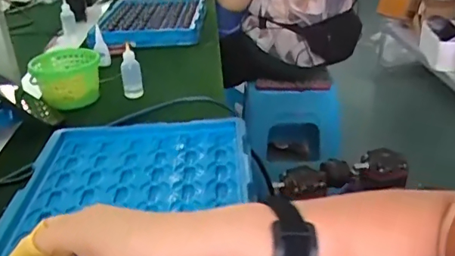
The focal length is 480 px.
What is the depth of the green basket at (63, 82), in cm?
91.9
